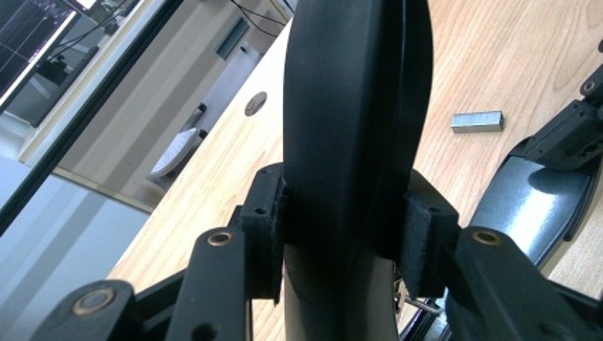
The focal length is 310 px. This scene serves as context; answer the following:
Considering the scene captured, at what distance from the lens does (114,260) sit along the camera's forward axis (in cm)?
138.1

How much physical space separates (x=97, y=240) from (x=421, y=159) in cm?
147.3

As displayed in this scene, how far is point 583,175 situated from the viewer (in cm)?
17.8

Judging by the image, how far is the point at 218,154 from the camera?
0.498 metres

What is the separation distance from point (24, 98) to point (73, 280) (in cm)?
105.1

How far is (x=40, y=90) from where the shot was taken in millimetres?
1671

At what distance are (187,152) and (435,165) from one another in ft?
6.232

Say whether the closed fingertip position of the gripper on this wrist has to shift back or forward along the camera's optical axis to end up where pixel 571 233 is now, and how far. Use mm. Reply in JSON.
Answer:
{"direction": "forward", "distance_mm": 62}

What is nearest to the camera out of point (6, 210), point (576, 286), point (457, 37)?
point (576, 286)

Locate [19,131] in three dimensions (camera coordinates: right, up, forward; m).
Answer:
(-1.345, 0.186, 1.457)

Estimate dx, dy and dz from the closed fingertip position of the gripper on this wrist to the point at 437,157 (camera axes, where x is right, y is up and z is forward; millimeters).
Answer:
(103, 19, 144)

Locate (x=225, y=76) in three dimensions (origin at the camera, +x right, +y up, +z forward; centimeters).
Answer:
(-55.9, 68.9, 224.7)

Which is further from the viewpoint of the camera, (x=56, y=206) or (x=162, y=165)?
(x=162, y=165)

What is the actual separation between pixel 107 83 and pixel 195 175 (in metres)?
0.718

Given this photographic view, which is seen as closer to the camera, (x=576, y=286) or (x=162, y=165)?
(x=576, y=286)

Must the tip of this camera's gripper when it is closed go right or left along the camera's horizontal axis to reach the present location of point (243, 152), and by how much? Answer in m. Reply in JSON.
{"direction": "left", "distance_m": 0.094}

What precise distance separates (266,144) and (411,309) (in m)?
0.279

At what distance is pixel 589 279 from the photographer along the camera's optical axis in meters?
0.167

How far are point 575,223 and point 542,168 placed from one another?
0.036 meters

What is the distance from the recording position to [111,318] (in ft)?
0.172

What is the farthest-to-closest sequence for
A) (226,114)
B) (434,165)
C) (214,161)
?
1. (226,114)
2. (214,161)
3. (434,165)

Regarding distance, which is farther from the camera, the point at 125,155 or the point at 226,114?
the point at 125,155

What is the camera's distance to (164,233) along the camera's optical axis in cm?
47.7

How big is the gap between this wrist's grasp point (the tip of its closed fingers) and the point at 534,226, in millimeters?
146

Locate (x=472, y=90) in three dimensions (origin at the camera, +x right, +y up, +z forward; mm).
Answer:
(149, 70, 268)

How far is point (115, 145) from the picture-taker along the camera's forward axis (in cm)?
133.3

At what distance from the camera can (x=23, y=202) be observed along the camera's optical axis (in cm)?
90.3
